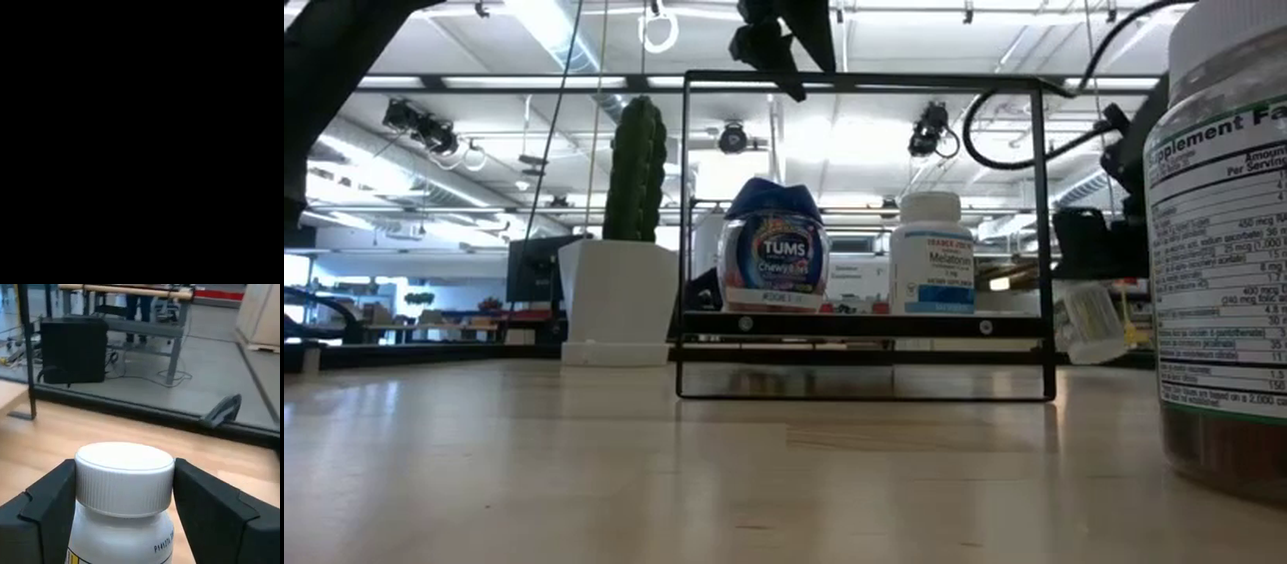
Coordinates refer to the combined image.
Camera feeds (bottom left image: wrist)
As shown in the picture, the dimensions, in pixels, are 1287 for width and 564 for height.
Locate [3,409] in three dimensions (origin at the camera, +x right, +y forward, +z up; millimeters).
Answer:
(-149, 258, 17)

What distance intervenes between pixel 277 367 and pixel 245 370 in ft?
1.962

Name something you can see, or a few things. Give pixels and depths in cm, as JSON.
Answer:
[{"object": "white-capped bottle", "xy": [125, 494], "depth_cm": 9.0}]

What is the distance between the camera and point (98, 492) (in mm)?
91

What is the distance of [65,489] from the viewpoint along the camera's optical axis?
7.9 cm

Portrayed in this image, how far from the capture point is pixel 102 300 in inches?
121.04

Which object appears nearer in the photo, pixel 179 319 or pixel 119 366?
pixel 179 319

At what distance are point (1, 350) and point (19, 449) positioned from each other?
2.833 metres

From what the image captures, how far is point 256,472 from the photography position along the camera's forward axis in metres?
0.299

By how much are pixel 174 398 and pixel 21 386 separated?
6.662 feet

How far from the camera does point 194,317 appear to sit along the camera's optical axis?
5.022 m

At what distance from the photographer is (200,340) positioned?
4089mm

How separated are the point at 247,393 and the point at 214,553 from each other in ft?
8.889

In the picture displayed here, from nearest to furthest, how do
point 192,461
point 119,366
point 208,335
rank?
point 192,461 → point 119,366 → point 208,335

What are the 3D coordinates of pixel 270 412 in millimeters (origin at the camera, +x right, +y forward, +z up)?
(1095, 2323, 94)

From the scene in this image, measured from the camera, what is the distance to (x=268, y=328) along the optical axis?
3756mm

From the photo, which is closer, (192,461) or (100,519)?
(100,519)

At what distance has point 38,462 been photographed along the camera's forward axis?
256mm
